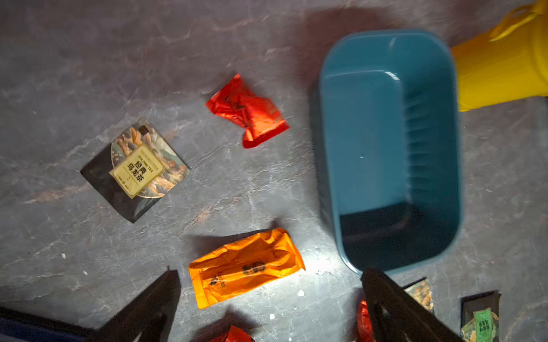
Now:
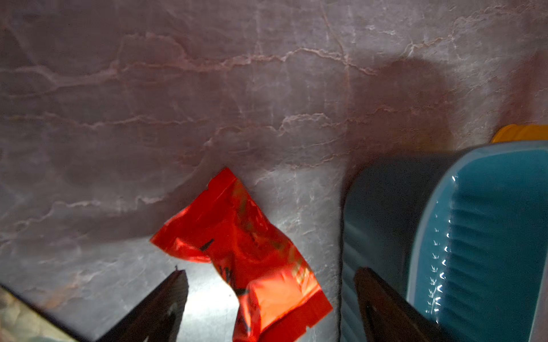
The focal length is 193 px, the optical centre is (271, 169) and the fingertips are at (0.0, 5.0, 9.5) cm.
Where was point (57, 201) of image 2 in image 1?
[169, 91]
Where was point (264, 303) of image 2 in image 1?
[257, 124]
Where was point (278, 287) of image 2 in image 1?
[263, 119]
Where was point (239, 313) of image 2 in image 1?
[246, 133]
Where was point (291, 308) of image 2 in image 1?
[270, 129]
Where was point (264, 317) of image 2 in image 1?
[257, 130]
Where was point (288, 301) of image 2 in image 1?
[269, 126]
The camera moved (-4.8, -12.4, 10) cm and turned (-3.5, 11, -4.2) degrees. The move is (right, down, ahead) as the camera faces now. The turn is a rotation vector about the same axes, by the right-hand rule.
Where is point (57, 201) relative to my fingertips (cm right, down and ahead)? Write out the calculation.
Match in image 1: (169, 91)
Lens distortion: small, but non-square pixels can throw off triangulation
Estimated depth ≈ 9.4 cm
Right of the camera = (x - centre x) · depth / focal length = (57 - 271) · 9.4 / 193 = -10.4 cm
Down from the camera = (y - centre y) · depth / focal length = (201 - 169) · 9.4 / 193 = 1.6 cm
From the fingertips = (right, down, depth) - fingertips = (-10.4, 1.6, 9.4) - (0.0, 5.0, 9.5) = (-10.4, -3.4, -0.1) cm
If I closed now, would that point be between the fingertips? no
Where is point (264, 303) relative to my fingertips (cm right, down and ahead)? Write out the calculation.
Match in image 1: (257, 124)
Lens distortion: small, but non-square pixels can throw off triangulation
Estimated depth ≈ 9.0 cm
Right of the camera ≈ -0.3 cm
Down from the camera ≈ 5.9 cm
From the fingertips = (right, down, depth) - fingertips = (-0.3, 5.9, 9.0) - (0.0, 5.0, 9.5) = (-0.3, 0.9, -0.5) cm
If I closed now, would that point be between the fingertips? yes
